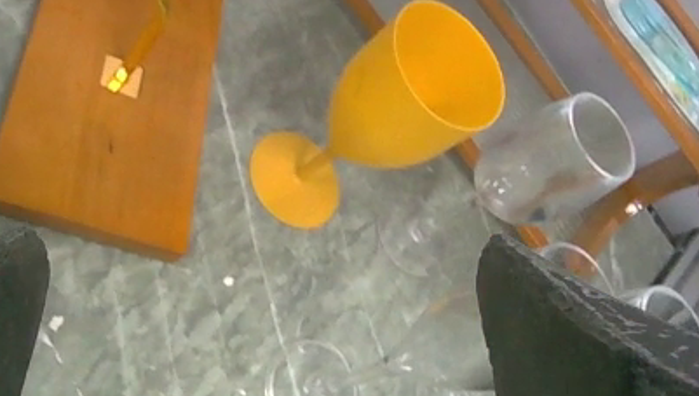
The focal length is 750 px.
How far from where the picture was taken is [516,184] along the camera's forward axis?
1.578 ft

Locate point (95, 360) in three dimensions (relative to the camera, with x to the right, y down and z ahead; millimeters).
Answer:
(-140, 89, 408)

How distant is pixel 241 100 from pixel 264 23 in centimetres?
7.9

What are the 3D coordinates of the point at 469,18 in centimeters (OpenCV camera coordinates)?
(11.5, -17.4, 73.0)

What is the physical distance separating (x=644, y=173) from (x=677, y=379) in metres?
0.69

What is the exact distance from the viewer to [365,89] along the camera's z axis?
415 mm

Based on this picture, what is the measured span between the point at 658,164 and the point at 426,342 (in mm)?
312

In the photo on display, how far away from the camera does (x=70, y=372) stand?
397mm

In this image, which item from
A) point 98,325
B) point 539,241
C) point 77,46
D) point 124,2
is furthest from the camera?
point 539,241

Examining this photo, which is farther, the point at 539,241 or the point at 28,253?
the point at 539,241

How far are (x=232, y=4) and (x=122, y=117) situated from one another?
6.43 inches

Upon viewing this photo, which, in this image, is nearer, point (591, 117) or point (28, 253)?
point (28, 253)

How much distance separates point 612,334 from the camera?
96mm

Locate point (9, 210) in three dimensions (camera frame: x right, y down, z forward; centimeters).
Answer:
(-18.5, 0.7, 39.7)

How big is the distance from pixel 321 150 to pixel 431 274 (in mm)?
126

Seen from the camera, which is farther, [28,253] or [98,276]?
[98,276]

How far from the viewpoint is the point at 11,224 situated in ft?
1.33

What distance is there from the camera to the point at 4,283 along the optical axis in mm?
124

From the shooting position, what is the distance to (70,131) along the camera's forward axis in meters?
0.43

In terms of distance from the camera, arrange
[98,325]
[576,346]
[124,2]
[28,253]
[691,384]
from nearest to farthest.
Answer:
[691,384] → [576,346] → [28,253] → [98,325] → [124,2]

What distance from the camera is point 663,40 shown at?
1.954 ft

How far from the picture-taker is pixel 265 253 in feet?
1.65

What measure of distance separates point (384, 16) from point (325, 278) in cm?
26.1
